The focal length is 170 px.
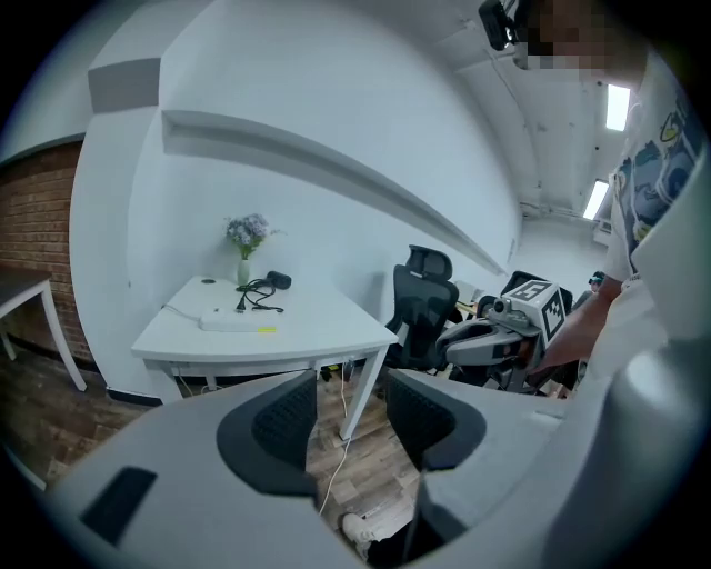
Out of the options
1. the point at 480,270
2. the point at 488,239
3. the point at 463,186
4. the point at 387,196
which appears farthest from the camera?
the point at 480,270

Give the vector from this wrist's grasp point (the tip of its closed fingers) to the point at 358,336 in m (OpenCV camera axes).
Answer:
(0.001, 0.135, 0.477)

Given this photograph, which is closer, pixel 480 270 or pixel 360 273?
pixel 360 273

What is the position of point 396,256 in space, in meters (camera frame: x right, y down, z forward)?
(0.331, -0.228, 1.347)

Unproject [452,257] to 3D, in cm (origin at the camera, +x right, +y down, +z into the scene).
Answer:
(116.1, -31.9, 183.8)

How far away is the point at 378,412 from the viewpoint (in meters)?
1.05

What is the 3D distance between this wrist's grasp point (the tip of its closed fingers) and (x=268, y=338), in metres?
0.42

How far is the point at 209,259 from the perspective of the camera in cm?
68.9

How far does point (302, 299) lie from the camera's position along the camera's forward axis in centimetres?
78.1

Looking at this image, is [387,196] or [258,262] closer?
[258,262]

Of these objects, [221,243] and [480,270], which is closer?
[221,243]

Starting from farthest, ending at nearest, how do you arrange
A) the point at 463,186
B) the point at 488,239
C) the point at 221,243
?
the point at 488,239
the point at 463,186
the point at 221,243

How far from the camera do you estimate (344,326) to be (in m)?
0.64

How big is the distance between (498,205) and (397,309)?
2.40 metres

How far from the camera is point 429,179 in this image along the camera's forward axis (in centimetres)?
108.5

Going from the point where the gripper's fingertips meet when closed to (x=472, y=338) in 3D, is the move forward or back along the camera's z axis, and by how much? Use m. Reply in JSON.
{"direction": "forward", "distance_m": 0.081}

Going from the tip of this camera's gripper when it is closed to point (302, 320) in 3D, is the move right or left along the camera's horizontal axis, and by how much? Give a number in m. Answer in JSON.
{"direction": "left", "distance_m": 0.201}

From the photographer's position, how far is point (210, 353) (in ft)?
0.99

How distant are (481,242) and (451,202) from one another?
96.6 cm

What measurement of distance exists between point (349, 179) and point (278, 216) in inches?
19.41

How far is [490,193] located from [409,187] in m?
1.69

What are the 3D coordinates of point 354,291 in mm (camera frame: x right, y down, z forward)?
(-7, 59, 1237)

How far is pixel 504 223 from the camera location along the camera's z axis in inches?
90.57

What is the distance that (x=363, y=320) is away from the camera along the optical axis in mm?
730

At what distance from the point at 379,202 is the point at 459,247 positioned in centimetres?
135.0

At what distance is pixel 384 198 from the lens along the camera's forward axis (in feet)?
3.69

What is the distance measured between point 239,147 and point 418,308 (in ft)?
4.54
